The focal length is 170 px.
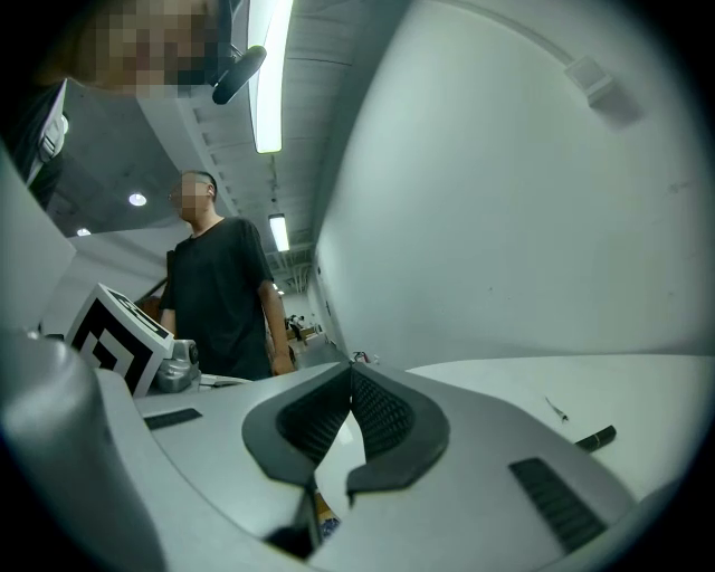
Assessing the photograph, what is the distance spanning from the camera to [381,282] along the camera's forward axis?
115.1cm

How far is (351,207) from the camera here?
1.306 m

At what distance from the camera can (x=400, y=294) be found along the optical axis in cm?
97.5

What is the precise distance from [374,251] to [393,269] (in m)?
0.229

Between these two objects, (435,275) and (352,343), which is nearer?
(435,275)

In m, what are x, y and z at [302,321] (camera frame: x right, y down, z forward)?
(-1.708, 1.224, 5.070)

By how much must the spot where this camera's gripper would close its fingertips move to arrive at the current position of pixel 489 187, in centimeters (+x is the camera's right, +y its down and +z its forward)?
(39.8, -33.2, 27.5)

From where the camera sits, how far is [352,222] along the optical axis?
4.456ft

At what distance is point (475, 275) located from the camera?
51.2cm

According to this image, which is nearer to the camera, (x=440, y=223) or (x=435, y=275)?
(x=440, y=223)

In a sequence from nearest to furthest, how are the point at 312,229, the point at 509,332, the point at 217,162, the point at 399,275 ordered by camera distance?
the point at 509,332 → the point at 399,275 → the point at 217,162 → the point at 312,229

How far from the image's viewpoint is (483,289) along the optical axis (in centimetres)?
49.3

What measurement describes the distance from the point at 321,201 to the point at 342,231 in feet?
2.616

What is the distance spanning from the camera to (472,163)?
1.322ft

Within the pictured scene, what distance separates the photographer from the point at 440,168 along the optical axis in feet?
1.678

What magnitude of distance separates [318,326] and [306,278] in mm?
1655

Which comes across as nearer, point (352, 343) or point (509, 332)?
point (509, 332)

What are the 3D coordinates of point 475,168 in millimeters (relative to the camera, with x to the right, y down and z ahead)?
(365, -351, 398)

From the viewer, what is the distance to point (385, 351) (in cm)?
134.9

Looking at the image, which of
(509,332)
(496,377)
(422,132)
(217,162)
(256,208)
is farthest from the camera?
(256,208)

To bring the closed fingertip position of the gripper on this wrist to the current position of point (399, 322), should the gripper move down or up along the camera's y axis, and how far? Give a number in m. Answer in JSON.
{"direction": "down", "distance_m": 0.205}

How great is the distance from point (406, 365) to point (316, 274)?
2947 millimetres

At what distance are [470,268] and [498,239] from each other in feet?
0.466

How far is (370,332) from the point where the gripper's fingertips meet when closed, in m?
1.537

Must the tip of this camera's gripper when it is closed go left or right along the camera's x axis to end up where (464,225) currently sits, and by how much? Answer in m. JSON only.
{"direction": "right", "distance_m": 0.373}

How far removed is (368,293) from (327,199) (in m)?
1.189

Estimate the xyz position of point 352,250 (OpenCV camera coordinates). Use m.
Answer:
(-0.040, -0.283, 1.509)
